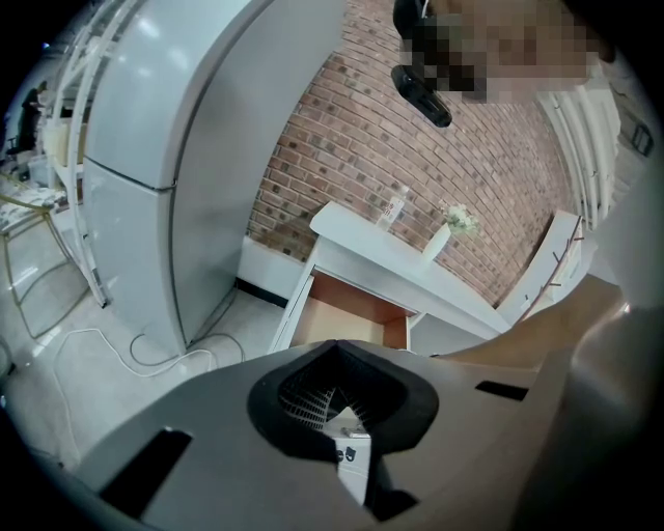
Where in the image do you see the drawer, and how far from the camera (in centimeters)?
(349, 316), 42.6 centimeters

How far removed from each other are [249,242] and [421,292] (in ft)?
2.76

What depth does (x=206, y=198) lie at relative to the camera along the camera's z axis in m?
0.33

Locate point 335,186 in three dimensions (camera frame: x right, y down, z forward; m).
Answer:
(0.015, -0.373, 0.710)

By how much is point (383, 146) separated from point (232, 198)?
0.69 meters

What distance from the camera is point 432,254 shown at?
700 millimetres

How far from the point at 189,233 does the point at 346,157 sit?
0.69 m

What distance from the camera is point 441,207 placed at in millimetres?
740

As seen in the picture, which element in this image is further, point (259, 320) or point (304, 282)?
point (259, 320)

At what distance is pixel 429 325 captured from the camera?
452mm

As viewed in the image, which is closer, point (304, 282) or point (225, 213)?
point (304, 282)

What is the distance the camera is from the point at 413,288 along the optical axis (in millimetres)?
304

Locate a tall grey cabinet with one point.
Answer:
[165,156]

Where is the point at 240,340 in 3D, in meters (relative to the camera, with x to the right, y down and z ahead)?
(-0.456, 0.383, 0.661)

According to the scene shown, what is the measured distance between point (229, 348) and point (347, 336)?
0.60m

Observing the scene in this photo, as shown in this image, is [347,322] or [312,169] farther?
[312,169]

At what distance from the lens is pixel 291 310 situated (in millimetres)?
343

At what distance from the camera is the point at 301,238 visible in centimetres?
82.9

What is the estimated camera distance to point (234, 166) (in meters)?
0.39
